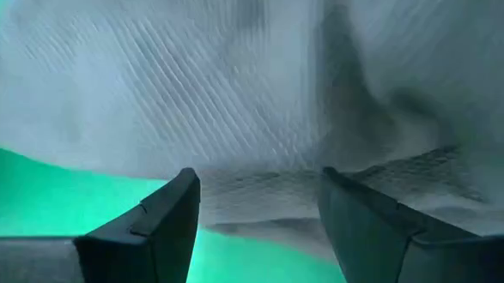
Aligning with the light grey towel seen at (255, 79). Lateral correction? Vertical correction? left 0.1 cm / up 3.9 cm
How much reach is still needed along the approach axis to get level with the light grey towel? 0.7 cm
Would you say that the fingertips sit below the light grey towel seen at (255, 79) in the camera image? yes
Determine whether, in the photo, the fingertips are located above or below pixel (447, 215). above
